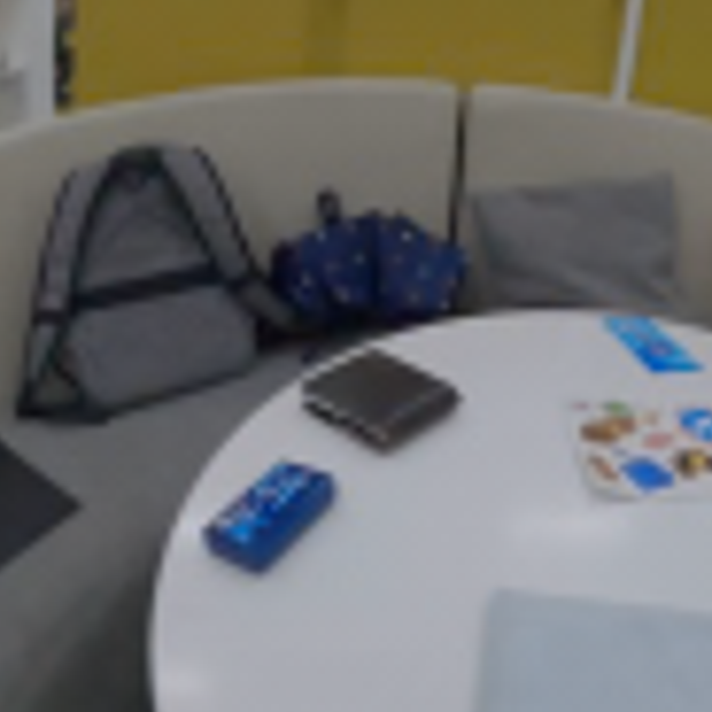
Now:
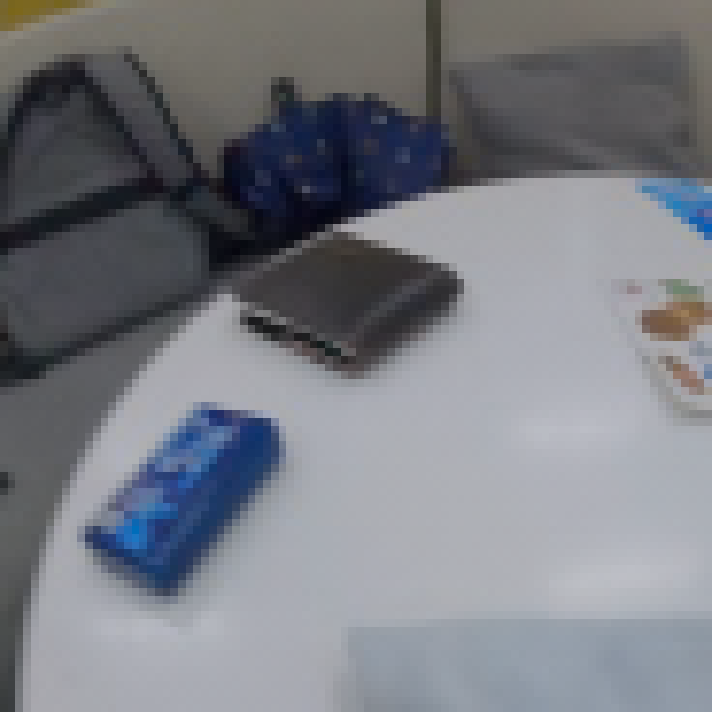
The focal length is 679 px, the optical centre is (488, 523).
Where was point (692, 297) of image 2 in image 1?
[623, 414]
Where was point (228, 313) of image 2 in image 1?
[294, 400]
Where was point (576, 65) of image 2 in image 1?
[577, 200]
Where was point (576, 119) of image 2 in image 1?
[572, 250]
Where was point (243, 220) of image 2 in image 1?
[288, 314]
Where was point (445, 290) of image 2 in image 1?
[449, 400]
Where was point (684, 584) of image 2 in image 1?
[580, 595]
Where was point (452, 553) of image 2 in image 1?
[438, 565]
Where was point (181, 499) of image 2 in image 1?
[273, 516]
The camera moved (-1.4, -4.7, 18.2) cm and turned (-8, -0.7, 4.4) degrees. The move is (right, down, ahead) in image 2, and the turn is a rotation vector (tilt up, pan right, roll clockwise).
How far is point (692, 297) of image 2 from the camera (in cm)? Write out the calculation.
In image 1: (623, 414)
Lens distortion: too large to triangulate
Depth ≈ 43.8 cm
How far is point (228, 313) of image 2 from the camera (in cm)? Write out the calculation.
In image 1: (294, 400)
Lens distortion: too large to triangulate
Depth ≈ 41.1 cm
